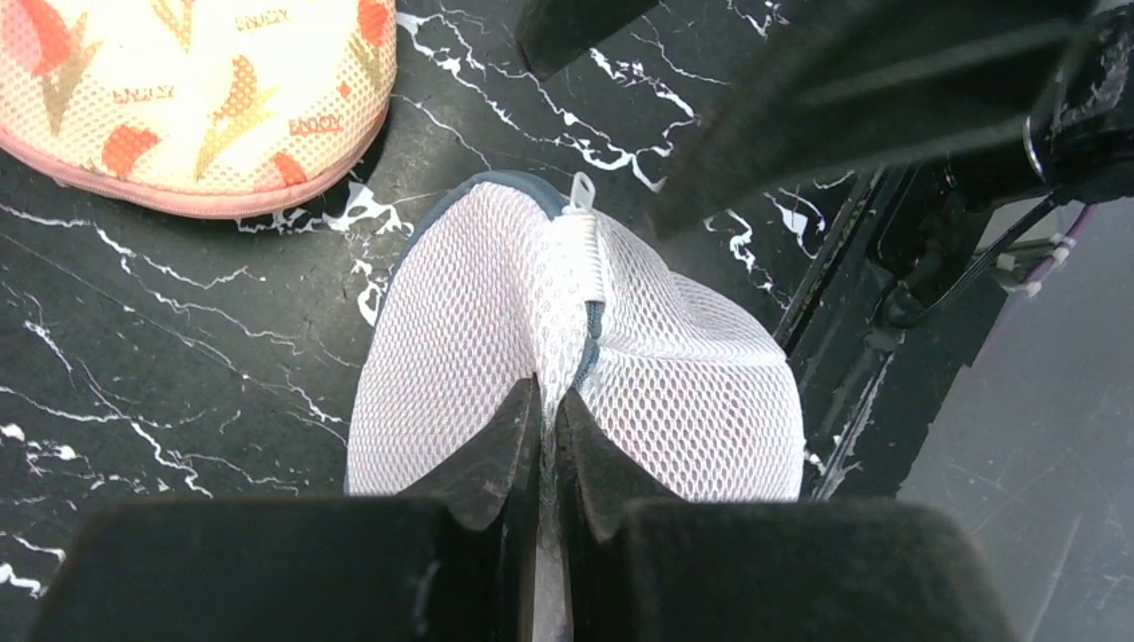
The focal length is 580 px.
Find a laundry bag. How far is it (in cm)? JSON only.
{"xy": [532, 293], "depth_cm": 15.0}
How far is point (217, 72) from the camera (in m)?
0.23
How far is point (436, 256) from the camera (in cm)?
19.9
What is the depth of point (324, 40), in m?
0.24
